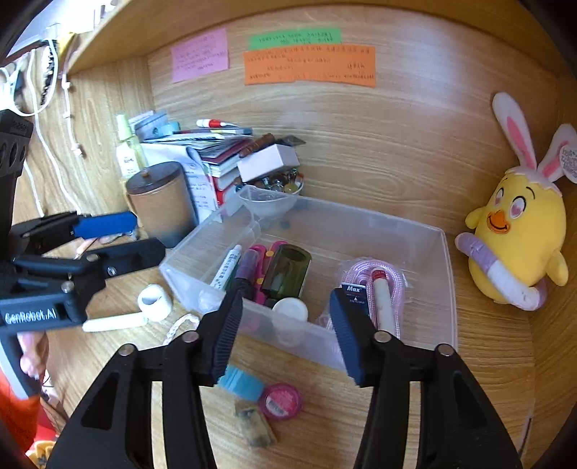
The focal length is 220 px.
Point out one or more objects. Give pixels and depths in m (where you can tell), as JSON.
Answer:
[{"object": "white tape roll", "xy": [155, 303], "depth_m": 0.210}, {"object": "pink round tin", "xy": [281, 400], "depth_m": 0.148}, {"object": "brown lidded jar", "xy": [162, 206], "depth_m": 0.269}, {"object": "yellow plush chick", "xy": [519, 238]}, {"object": "clear plastic bin", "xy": [444, 254]}, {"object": "pink cord", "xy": [391, 274]}]

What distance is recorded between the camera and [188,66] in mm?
305

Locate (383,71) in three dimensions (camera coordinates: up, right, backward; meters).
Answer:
(0.227, 0.134, -0.215)

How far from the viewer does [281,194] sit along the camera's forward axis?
272 millimetres

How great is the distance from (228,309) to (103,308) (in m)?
0.270

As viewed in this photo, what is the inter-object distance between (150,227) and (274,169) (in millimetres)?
199

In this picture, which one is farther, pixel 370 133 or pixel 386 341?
pixel 370 133

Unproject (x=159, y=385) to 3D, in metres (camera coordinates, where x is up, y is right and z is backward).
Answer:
(-0.144, -0.124, -0.161)

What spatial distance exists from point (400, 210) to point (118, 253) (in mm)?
370

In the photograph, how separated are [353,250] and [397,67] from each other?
0.862 ft

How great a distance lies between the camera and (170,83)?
341 millimetres

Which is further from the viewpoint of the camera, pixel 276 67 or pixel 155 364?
pixel 276 67

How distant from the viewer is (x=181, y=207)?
0.296m

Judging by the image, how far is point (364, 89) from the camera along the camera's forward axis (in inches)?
9.59

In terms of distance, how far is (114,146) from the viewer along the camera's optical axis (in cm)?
33.6

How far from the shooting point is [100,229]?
0.454 feet

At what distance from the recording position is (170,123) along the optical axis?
389 millimetres
